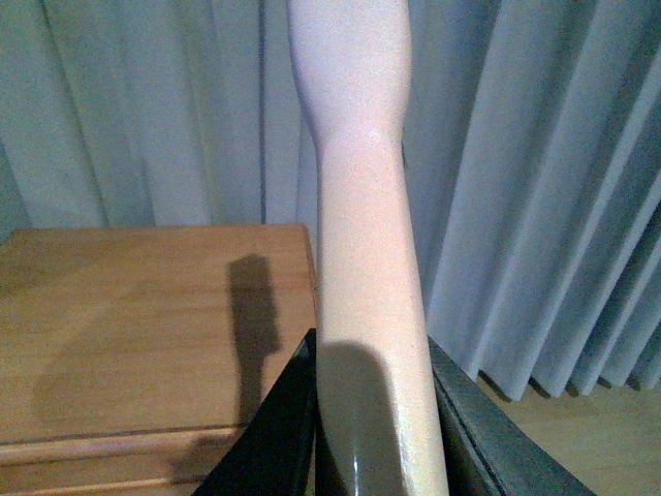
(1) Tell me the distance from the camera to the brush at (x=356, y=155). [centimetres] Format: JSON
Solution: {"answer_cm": 9.7}
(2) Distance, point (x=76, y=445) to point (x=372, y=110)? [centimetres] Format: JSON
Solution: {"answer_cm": 41.9}
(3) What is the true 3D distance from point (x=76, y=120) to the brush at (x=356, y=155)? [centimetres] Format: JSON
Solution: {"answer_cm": 67.0}
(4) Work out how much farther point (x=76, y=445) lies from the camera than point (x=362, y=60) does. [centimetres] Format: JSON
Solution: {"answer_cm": 26.7}
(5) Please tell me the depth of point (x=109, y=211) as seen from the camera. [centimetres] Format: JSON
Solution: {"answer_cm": 70.9}
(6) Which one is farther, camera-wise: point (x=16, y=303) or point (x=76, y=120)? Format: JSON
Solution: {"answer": "point (x=76, y=120)"}
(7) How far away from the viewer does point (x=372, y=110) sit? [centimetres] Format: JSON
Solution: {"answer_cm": 10.2}
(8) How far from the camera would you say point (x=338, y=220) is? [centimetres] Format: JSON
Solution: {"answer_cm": 9.1}
